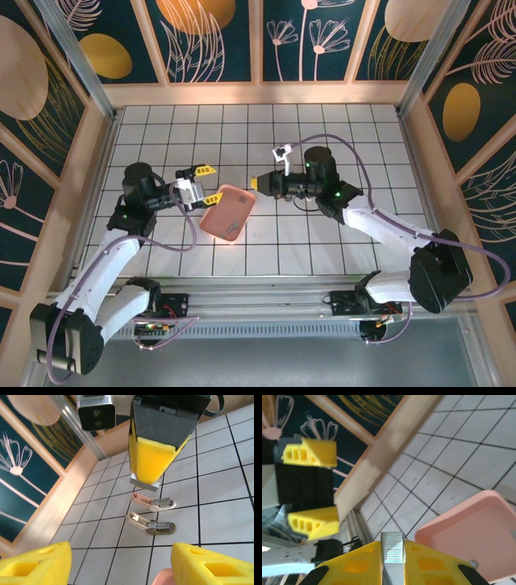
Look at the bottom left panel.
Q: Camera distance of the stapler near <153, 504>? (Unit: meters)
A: The camera is 0.467 meters from the stapler near <153, 504>.
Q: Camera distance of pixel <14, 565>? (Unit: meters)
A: The camera is 0.068 meters from pixel <14, 565>.
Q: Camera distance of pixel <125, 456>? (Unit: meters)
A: The camera is 0.812 meters from pixel <125, 456>.
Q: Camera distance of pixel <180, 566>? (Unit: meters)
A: The camera is 0.084 meters from pixel <180, 566>.
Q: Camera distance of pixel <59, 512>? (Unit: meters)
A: The camera is 0.696 meters from pixel <59, 512>.
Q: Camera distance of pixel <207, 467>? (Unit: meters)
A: The camera is 0.495 meters from pixel <207, 467>.
